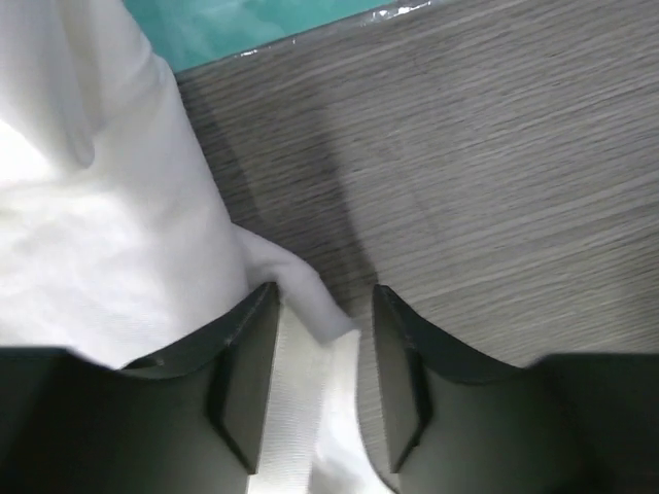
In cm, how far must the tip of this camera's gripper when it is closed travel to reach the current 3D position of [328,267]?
1.1

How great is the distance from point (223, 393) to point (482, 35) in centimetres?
12.6

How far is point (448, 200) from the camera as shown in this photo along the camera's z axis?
144mm

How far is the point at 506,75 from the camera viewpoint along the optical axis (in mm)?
130

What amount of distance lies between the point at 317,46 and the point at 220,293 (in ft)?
0.280

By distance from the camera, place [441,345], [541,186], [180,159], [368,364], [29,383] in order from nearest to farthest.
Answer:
[29,383]
[441,345]
[180,159]
[541,186]
[368,364]

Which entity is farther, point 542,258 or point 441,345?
point 542,258

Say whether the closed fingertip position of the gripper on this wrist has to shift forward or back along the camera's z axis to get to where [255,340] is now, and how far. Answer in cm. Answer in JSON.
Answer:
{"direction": "back", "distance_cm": 4.5}

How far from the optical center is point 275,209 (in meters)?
0.141

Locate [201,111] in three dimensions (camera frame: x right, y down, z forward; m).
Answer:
(-0.042, -0.043, 0.129)

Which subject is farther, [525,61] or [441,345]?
[525,61]

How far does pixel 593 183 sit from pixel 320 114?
0.333 ft

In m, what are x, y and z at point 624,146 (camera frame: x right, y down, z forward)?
(0.103, -0.035, 0.141)

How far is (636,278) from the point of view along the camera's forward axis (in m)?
0.160

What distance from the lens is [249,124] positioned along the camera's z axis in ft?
0.429

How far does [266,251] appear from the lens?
0.140 meters

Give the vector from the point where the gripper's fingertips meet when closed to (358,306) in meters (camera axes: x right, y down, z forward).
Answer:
(0.014, 0.005, 0.008)

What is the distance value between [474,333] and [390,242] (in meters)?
0.055

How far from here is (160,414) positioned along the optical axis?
0.052m

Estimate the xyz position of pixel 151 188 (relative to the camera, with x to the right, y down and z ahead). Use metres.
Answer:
(-0.054, -0.017, 0.121)

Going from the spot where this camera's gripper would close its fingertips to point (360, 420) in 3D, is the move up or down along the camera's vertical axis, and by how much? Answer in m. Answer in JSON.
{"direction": "down", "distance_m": 0.059}

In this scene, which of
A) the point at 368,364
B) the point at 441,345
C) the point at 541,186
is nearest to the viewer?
the point at 441,345

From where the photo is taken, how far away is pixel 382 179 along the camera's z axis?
140mm

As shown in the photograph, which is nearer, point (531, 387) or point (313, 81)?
point (531, 387)

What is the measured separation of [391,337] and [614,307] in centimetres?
12.4

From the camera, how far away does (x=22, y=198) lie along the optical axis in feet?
0.401

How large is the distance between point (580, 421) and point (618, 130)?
0.472 feet
